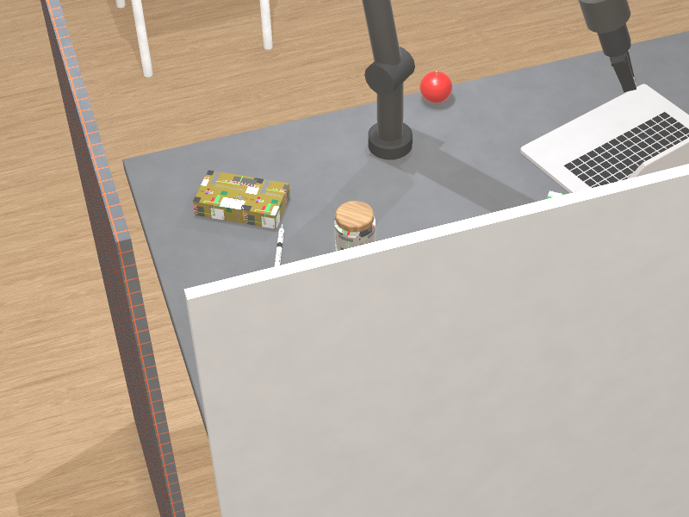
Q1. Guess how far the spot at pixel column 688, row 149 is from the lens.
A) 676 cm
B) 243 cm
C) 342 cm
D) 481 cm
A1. B)

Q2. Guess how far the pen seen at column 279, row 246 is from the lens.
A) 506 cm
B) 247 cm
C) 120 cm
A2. B)

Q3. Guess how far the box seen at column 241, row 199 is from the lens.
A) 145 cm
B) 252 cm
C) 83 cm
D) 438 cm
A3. B)

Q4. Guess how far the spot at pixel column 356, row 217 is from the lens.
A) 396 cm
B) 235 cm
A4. B)

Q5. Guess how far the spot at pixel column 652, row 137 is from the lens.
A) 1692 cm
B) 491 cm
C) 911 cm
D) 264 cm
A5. D)

